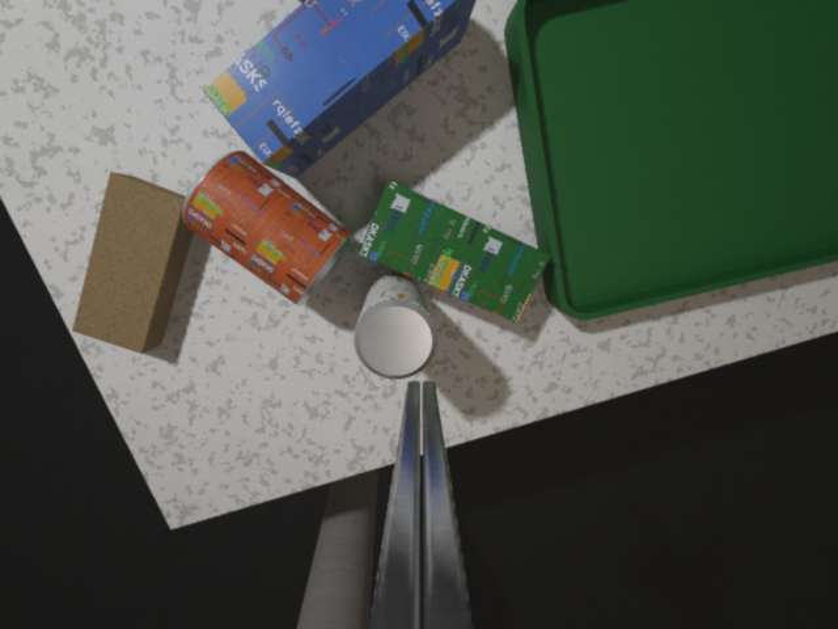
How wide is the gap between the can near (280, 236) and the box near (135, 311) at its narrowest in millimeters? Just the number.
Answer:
11
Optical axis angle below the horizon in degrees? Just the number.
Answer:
77
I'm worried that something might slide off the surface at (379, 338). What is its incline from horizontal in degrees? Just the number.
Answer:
0
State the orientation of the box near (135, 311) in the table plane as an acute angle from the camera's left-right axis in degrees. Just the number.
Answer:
68
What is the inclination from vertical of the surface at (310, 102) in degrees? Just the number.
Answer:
90
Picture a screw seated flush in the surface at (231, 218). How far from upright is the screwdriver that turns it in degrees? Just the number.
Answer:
6
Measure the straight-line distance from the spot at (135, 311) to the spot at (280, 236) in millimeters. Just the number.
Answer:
155
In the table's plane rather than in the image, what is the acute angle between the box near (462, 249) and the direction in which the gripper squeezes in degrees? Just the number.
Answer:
24
